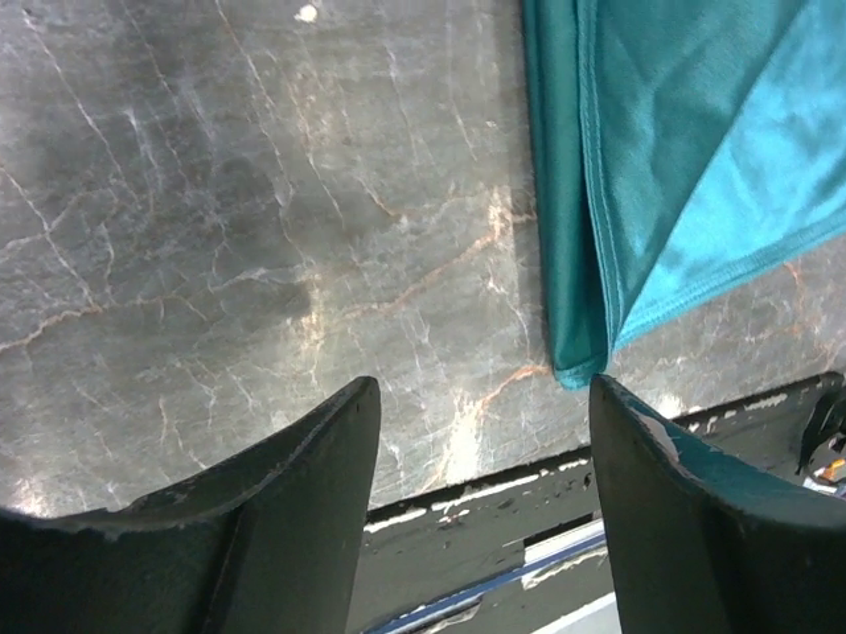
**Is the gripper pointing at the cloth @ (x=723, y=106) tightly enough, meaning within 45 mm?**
no

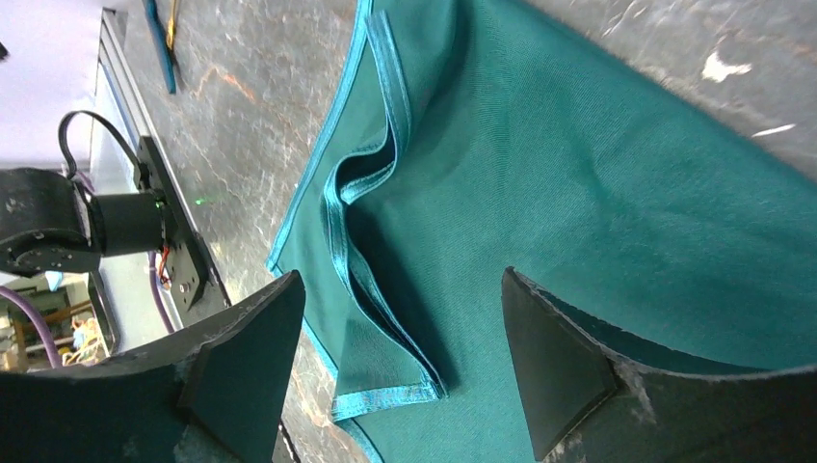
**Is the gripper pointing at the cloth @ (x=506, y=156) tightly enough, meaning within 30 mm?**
no

